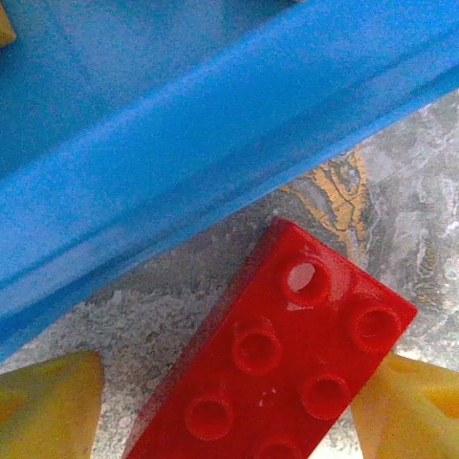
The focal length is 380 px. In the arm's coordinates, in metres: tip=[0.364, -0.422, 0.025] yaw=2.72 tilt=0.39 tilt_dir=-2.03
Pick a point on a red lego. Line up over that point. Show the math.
Red lego: pixel (275, 368)
Where the gripper would land: (223, 371)
Error right in the image ≈ 0.010 m
Error up in the image ≈ 0.009 m
Image right, in the arm's axes = (cos(yaw), sin(yaw)) = (cos(2.72), sin(2.72)) = (-0.912, 0.409)
Image up, in the arm's axes = (-sin(yaw), cos(yaw)) = (-0.409, -0.912)
Move = error right * image right + error up * image up = 0.010 * (-0.912, 0.409) + 0.009 * (-0.409, -0.912) = (-0.013, -0.004) m
New position = tip + move = (0.364, -0.422) + (-0.013, -0.004) = (0.351, -0.426) m
Length of the move = sqrt((-0.013)^2 + (-0.004)^2) = 0.014 m
Lined up to begin with (within 0.02 m)? 0.014 < 0.02, so yes
